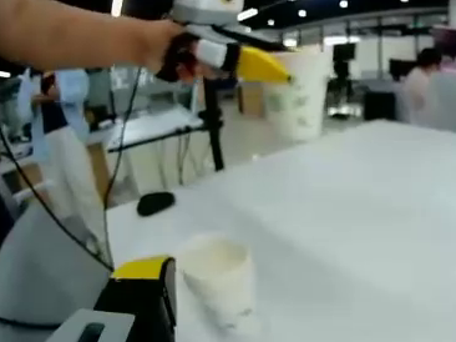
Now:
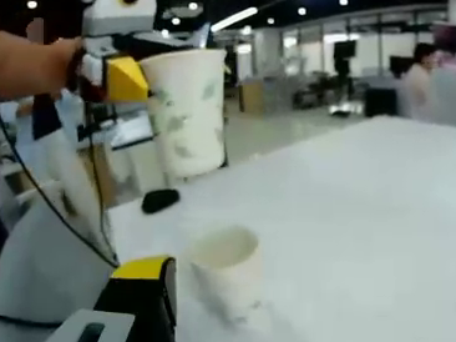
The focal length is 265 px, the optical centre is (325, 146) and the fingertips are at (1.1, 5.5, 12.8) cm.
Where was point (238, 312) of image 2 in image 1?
[228, 319]
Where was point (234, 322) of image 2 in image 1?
[225, 328]
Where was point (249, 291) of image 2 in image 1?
[239, 298]
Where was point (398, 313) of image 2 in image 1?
[393, 320]
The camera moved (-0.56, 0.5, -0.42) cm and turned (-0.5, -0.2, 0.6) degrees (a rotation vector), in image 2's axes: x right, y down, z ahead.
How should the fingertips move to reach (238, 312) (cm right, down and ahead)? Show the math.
In image 1: (228, 319)
Lens distortion: too large to triangulate
Depth by eye ≈ 21.9 cm
Right of the camera ≈ -8.8 cm
Down from the camera ≈ 16.8 cm
Offset = (right, down, depth) - fingertips = (-8.8, 16.8, 21.9) - (1.1, 5.5, 12.8) = (-9.9, 11.3, 9.1) cm
Between the fingers? no
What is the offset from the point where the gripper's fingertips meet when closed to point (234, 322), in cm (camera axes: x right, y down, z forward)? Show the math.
In image 1: (225, 328)
Lens distortion: too large to triangulate
Depth by eye ≈ 23.5 cm
Right of the camera ≈ -10.1 cm
Down from the camera ≈ 19.6 cm
Offset = (right, down, depth) - fingertips = (-10.1, 19.6, 23.5) - (1.1, 5.5, 12.8) = (-11.2, 14.1, 10.7) cm
Between the fingers? no
